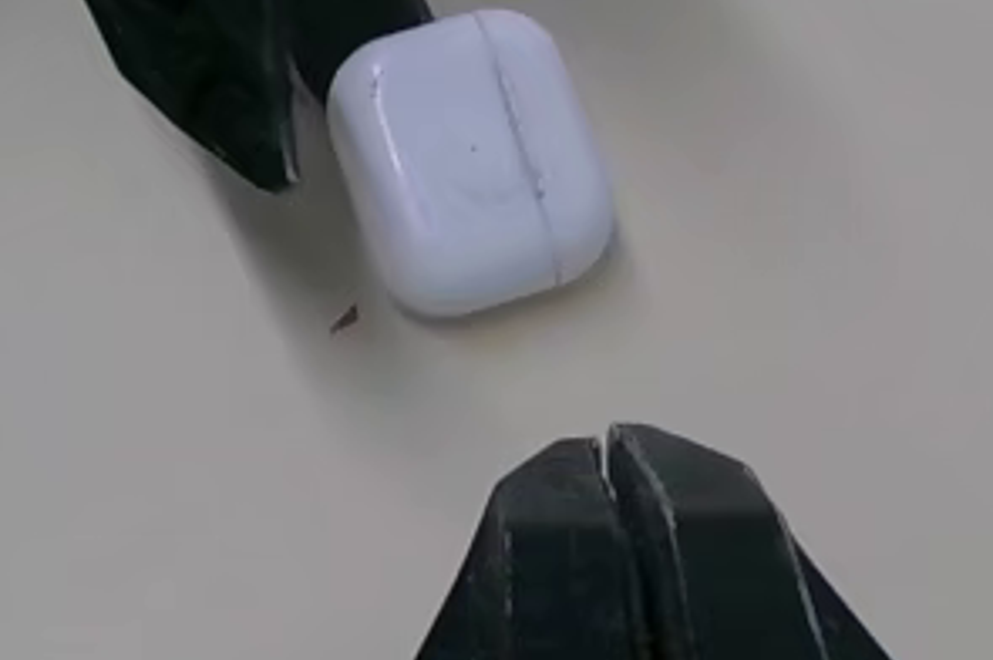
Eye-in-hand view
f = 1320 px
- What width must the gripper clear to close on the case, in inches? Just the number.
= 1.7
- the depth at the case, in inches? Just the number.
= 9.1
